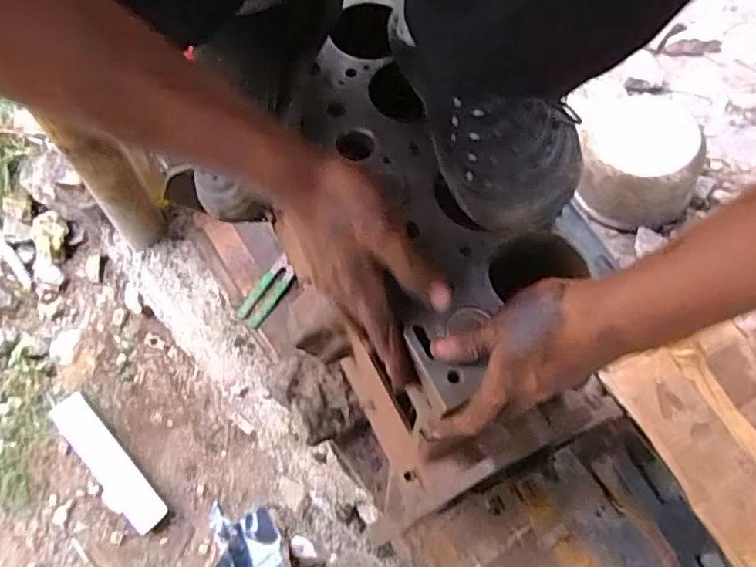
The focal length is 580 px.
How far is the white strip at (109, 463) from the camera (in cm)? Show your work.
Edge pixels: (58, 402), (155, 529)
True span ~ 37.8 cm
Span in pixels = sqrt((155 - 58)**2 + (529 - 402)**2) = 160 px
Distance = focal length * true span / span in pixels = 580 * 37.8 / 160 = 137.0 cm
